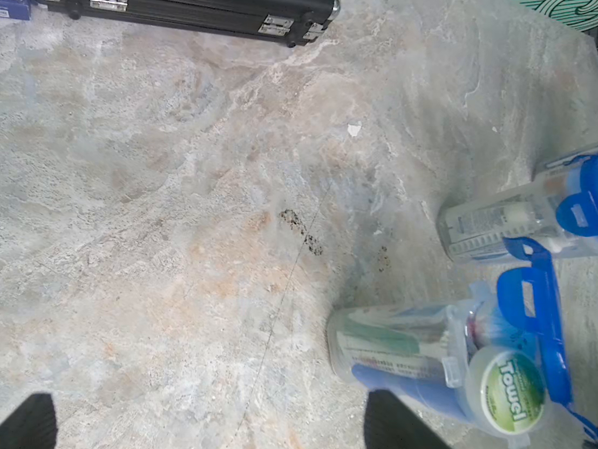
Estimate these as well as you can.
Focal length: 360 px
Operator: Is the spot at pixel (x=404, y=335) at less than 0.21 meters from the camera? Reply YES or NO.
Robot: NO.
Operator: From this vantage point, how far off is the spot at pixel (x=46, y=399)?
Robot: 0.080 meters.
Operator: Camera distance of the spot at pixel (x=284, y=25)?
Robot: 0.375 meters.
